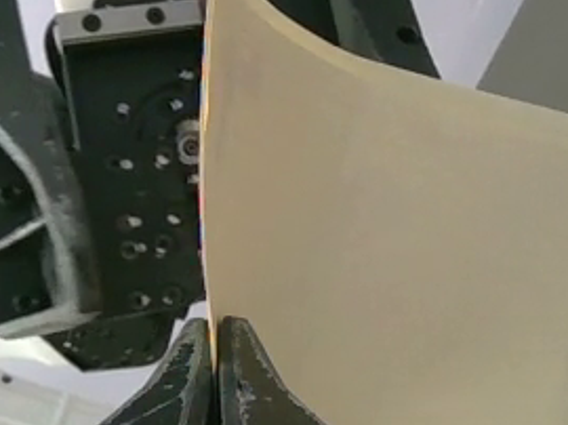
**Question:** What is the direct line distance between the spot at pixel (293, 198) and the spot at pixel (453, 304)? Use meters. Digits only.
**Answer:** 0.051

**Question:** If I'm looking through this camera, how far away is the spot at pixel (354, 175)? Use meters. Digits only.
**Answer:** 0.175

**Question:** Find the depth of the spot at pixel (224, 261). Use meters. Digits only.
**Answer:** 0.149

**Question:** Can you tell me whether the spot at pixel (451, 243) or the spot at pixel (169, 123) is closer to the camera?
**Answer:** spot at pixel (451, 243)

**Question:** Estimate the distance from the camera to the spot at pixel (293, 198). Use meters. Digits only.
**Answer:** 0.163

